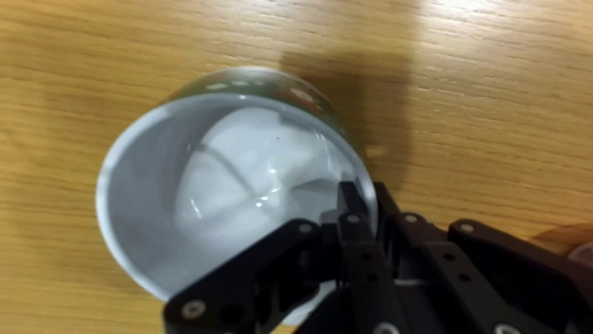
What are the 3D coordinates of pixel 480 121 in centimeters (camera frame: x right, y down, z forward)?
(11.7, -3.1, 21.9)

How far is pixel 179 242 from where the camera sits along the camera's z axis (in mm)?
190

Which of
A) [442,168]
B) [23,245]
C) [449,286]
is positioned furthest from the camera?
[23,245]

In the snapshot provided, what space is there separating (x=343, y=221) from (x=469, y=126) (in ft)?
0.464

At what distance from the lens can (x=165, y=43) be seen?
8.21 inches

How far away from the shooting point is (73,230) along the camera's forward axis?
0.850 feet

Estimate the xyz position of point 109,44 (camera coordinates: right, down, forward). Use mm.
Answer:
(-117, -76, 210)

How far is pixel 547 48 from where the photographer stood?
20.2 centimetres

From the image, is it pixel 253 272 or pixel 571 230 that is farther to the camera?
pixel 571 230

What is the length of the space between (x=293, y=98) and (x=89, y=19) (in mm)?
150

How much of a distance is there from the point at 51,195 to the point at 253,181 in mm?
156

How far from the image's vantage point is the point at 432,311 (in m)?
0.086

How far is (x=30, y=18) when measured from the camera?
0.677 feet

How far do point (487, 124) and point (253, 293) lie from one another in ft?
0.642

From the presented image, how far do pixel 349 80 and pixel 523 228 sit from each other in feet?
0.553

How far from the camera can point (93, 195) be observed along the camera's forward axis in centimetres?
24.8

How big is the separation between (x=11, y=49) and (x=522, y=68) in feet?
1.037

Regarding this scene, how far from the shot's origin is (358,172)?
0.467 ft

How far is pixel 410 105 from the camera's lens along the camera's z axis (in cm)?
21.7

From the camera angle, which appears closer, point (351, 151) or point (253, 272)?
point (253, 272)

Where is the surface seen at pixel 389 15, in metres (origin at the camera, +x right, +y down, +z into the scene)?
(0.053, -0.089, 0.199)

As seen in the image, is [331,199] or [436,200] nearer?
[331,199]

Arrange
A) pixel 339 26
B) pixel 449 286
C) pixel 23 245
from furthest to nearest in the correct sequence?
pixel 23 245, pixel 339 26, pixel 449 286
